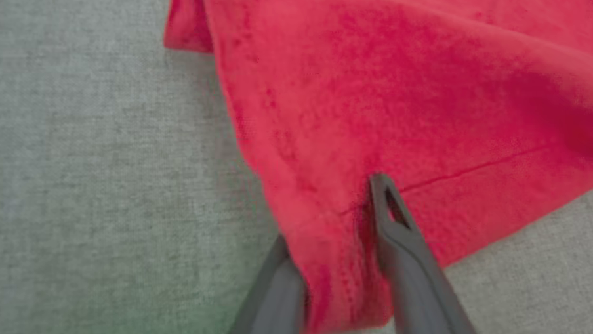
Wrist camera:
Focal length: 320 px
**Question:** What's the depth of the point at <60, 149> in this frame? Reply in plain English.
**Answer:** The point at <60, 149> lies at roughly 10.0 centimeters from the camera.

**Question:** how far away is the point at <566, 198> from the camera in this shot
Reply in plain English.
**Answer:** The point at <566, 198> lies at roughly 12.7 centimeters from the camera.

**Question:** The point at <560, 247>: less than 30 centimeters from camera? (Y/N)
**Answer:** Y

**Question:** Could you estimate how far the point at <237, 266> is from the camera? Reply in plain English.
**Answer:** From where the picture was taken, the point at <237, 266> is about 9.4 centimeters away.

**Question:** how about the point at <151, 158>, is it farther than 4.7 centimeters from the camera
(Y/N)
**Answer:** Y

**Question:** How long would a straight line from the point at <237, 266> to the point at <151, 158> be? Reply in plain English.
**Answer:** A string stretched from the point at <237, 266> to the point at <151, 158> would measure 4.1 centimeters.

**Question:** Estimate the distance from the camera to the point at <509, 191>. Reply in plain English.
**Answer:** As far as I can tell, the point at <509, 191> is 12.0 centimeters from the camera.

